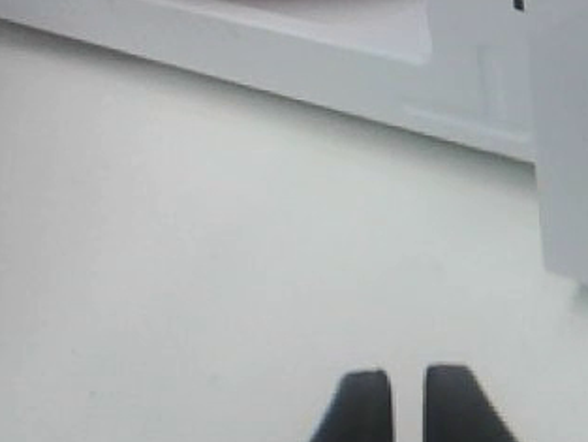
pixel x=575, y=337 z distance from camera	239 millimetres
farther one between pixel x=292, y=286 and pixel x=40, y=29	Pixel x=40, y=29
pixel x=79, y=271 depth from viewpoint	298 millimetres
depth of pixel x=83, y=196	321 millimetres
